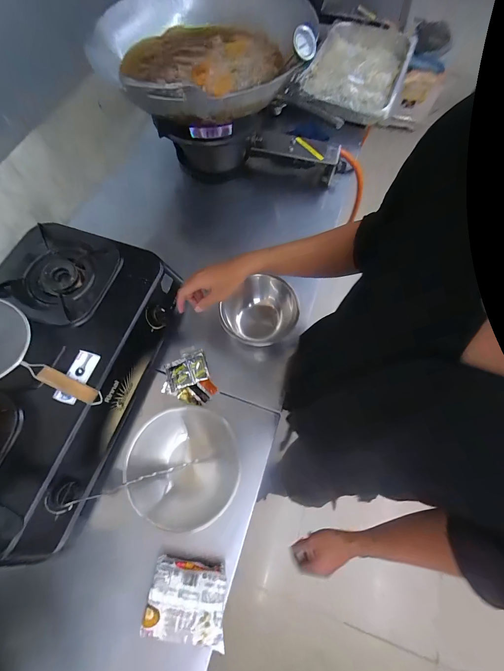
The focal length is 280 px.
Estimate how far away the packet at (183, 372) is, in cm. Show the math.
Edge pixels: (162, 389), (207, 366)
Real span ≈ 11.1 cm
Span in the image = sqrt((207 - 162)^2 + (389 - 366)^2) = 51 px
Depth = focal length * real span / span in the image = 280 * 11.1 / 51 = 60.9 cm
